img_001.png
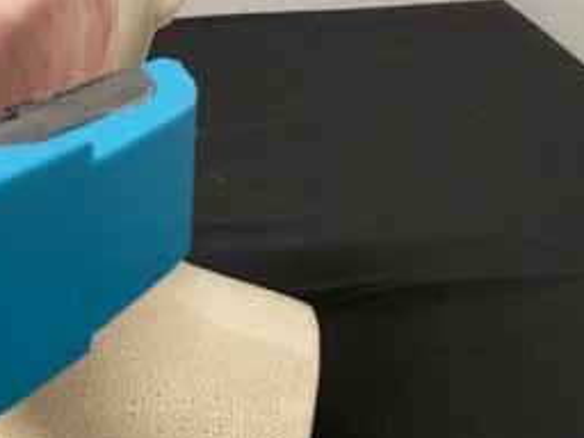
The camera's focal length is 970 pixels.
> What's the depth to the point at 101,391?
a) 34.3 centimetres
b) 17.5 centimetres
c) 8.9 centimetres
a)
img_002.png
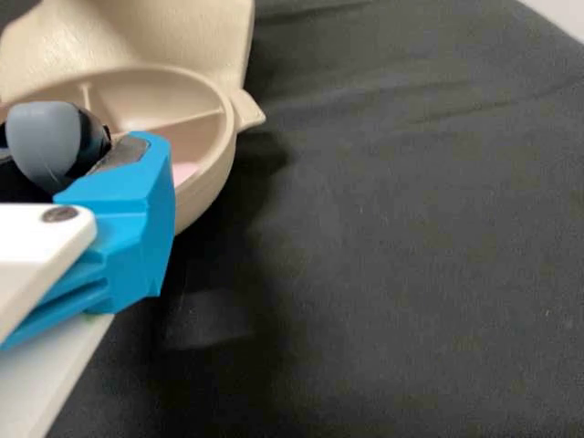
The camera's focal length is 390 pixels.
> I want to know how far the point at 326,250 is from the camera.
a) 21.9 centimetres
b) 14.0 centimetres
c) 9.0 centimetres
a)
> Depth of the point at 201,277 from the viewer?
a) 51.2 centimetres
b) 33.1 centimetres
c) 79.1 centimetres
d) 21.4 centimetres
d)
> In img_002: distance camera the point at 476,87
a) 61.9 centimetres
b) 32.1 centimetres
b)
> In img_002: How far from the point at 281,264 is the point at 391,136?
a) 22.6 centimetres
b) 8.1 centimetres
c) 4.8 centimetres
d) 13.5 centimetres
d)
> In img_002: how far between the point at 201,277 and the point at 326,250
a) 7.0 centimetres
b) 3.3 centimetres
a)
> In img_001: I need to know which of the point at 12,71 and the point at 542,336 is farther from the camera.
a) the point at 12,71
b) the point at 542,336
b)
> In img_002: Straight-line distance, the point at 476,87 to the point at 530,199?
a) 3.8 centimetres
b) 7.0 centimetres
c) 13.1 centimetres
c)
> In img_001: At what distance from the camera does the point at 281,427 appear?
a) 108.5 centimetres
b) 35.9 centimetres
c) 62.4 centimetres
b)
